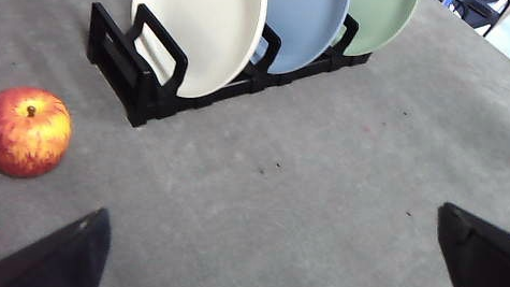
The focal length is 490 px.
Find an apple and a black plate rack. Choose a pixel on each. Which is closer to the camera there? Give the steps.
Apple: pixel (27, 122), depth ≈ 41.1 cm
Black plate rack: pixel (146, 100), depth ≈ 51.5 cm
Depths: 41.1 < 51.5
Closer to the camera: apple
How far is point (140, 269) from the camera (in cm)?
42.1
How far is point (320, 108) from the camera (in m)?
0.658
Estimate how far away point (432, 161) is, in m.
0.658
